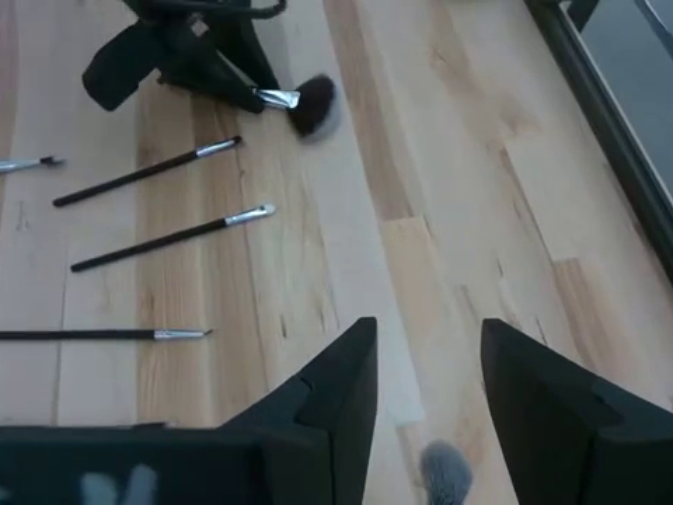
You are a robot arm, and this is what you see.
### Which way do we move the thin brush handle at (206, 152) to line it up with the gripper, right or left in the photo?
right

### To get to the thin brush handle at (206, 152), must the makeup brush at (309, 104) move right or left in the picture?
left

### Should the gripper move down or up in the image to stay away from the makeup brush at (309, 104)?
down

